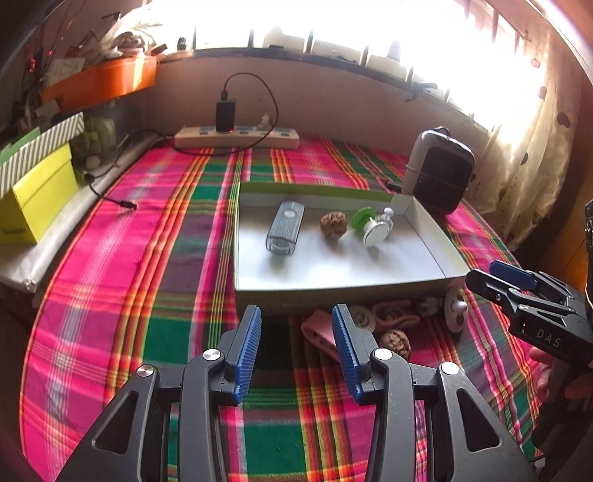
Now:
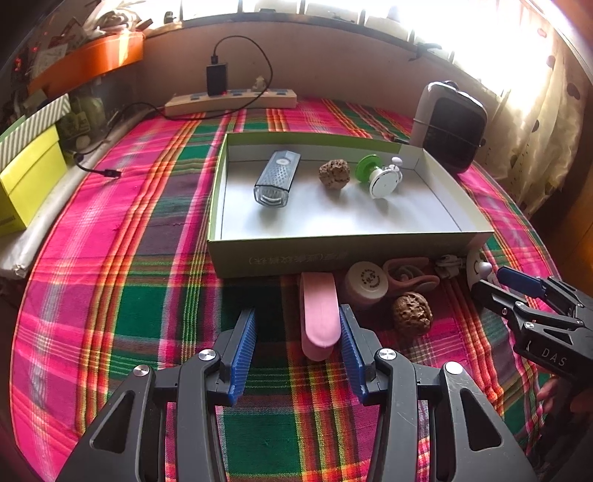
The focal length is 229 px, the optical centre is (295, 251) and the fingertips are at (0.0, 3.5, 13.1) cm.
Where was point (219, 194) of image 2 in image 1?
[237, 242]
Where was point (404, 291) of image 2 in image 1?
[389, 329]
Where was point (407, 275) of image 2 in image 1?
[392, 315]
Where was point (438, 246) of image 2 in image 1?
[420, 290]
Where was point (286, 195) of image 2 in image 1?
[293, 246]
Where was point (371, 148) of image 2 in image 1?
[366, 198]
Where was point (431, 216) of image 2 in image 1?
[417, 260]
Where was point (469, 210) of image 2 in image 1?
[451, 254]
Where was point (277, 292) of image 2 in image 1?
[286, 329]
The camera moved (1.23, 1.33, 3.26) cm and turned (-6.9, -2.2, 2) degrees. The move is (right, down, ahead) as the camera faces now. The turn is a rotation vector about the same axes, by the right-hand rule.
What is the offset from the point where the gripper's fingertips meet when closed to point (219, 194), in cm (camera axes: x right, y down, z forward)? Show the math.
Same point in image 1: (237, 242)
Lens distortion: too large to triangulate
Estimated depth ~ 16.0 cm
Right of the camera ~ -5.6 cm
Down from the camera ~ -4.2 cm
Offset = (right, down, depth) - fingertips = (-5.6, -4.2, 16.0) - (0.0, 3.5, 13.1) = (-5.6, -7.7, 2.9) cm
Between the fingers? no
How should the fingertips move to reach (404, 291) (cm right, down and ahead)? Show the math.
Same point in image 1: (389, 329)
Lens distortion: too large to triangulate
Estimated depth ~ 13.2 cm
Right of the camera ~ 6.9 cm
Down from the camera ~ 2.5 cm
Offset = (right, down, depth) - fingertips = (6.9, 2.5, 13.2) - (0.0, 3.5, 13.1) = (6.9, -1.0, 0.1) cm
Between the fingers? no
